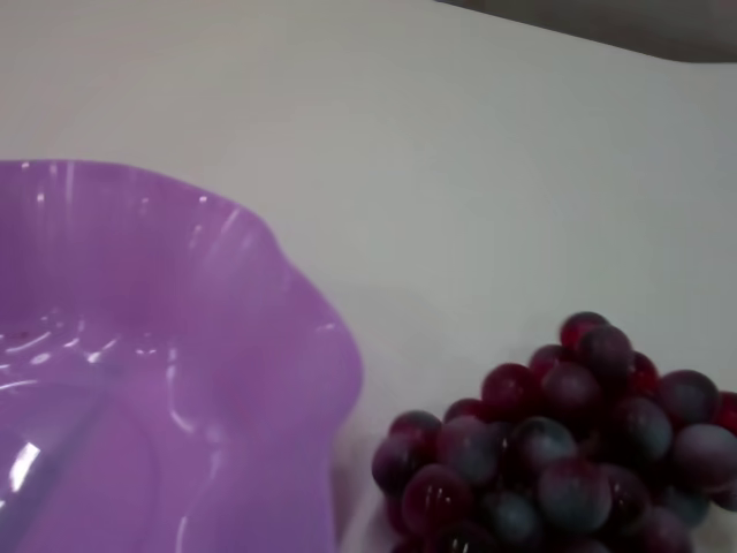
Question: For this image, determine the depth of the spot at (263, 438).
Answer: Maybe 226 mm.

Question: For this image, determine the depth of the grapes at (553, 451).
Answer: Maybe 190 mm.

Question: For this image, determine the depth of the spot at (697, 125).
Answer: Maybe 425 mm.

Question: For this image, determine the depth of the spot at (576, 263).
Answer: Maybe 330 mm.

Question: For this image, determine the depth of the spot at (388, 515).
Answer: Maybe 220 mm.

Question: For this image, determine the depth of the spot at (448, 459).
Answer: Maybe 198 mm.

